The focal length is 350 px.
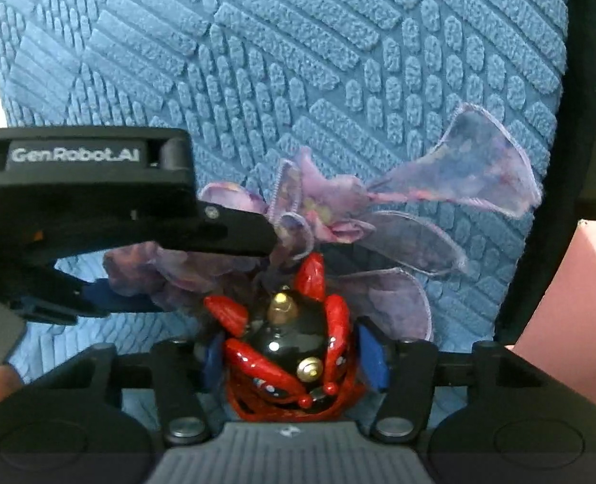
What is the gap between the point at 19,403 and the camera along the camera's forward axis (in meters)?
0.05

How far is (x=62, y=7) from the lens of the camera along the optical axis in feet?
0.42

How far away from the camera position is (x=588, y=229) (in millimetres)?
91

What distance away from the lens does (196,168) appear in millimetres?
178

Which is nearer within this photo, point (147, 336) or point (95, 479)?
point (95, 479)

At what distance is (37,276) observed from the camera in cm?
12.3

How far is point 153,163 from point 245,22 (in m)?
0.07

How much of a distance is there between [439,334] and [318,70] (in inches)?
5.92

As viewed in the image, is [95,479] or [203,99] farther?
[203,99]

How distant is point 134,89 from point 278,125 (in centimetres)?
8.1

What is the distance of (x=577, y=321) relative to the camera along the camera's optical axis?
91 mm

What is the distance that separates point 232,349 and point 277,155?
0.09 metres

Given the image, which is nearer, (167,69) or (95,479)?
(95,479)

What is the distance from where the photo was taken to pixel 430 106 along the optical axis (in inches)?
4.85

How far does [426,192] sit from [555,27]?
0.294 ft

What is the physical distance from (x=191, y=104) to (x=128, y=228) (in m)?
0.07

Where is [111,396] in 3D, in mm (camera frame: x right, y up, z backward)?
(-42, -35, -66)

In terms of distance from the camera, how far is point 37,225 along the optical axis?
9.5 cm

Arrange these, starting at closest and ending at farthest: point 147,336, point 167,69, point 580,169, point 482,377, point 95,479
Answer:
1. point 95,479
2. point 482,377
3. point 580,169
4. point 167,69
5. point 147,336

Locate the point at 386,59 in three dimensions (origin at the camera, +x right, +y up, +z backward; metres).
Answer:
(0.034, 0.070, -0.119)

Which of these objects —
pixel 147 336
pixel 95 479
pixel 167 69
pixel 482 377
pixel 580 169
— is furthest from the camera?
pixel 147 336

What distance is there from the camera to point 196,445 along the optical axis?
0.05 metres

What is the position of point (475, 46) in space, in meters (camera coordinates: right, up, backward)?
(0.065, 0.071, -0.102)
